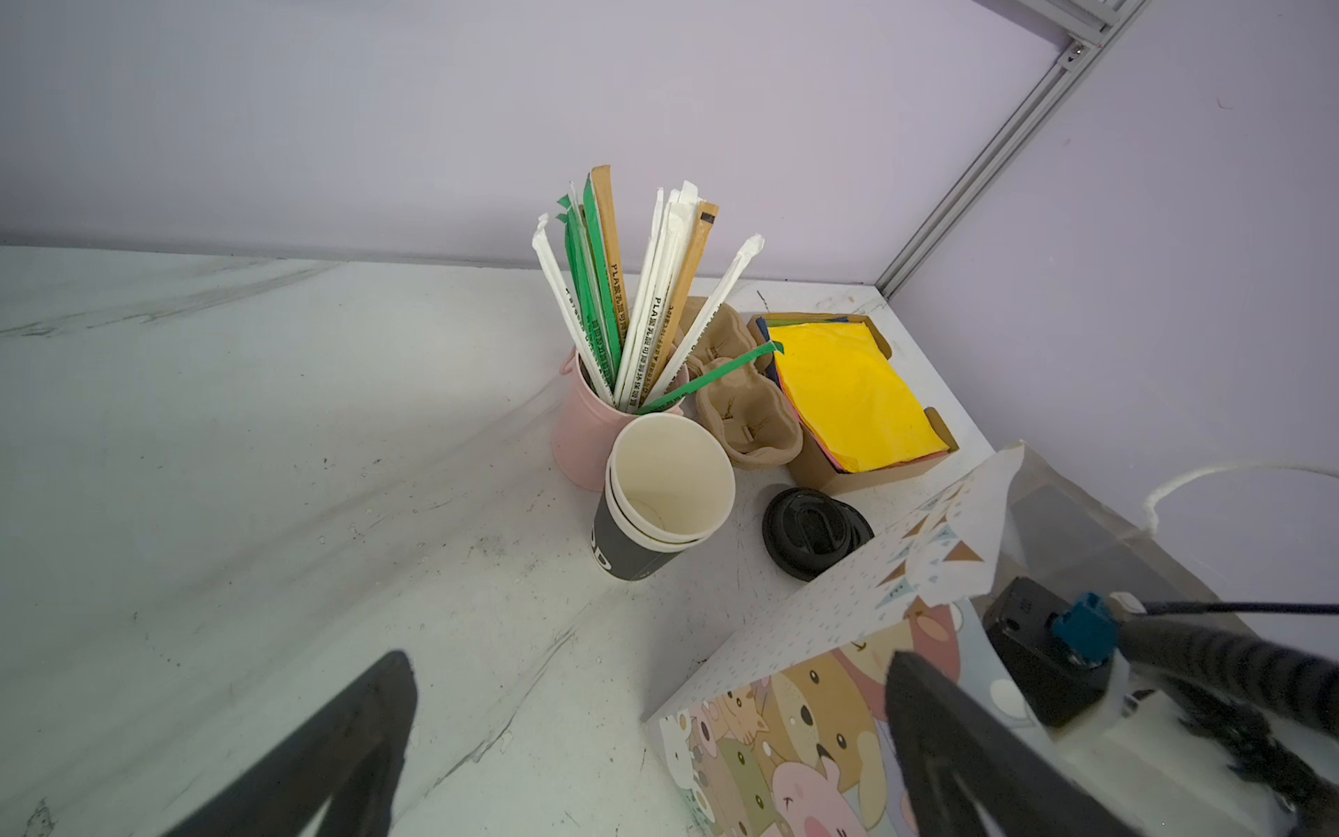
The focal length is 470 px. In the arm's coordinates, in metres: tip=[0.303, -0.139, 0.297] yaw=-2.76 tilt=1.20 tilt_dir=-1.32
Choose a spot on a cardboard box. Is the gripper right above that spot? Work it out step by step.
Cardboard box: pixel (816, 475)
Going straight down, the gripper lands at: (514, 790)
Error right in the image ~ 0.255 m
Error up in the image ~ 0.248 m
Image right, in the arm's axes = (cos(yaw), sin(yaw)) = (cos(-2.76), sin(-2.76)) = (-0.928, -0.372)
Image up, in the arm's axes = (-sin(yaw), cos(yaw)) = (0.372, -0.928)
Move = error right * image right + error up * image up = 0.255 * (-0.928, -0.372) + 0.248 * (0.372, -0.928) = (-0.144, -0.325) m
New position = tip + move = (0.303, -0.139) + (-0.144, -0.325) = (0.159, -0.464) m
Distance to move = sqrt((-0.144)**2 + (-0.325)**2) = 0.355 m
Lined up (within 0.02 m)? 0.355 >= 0.02, so no
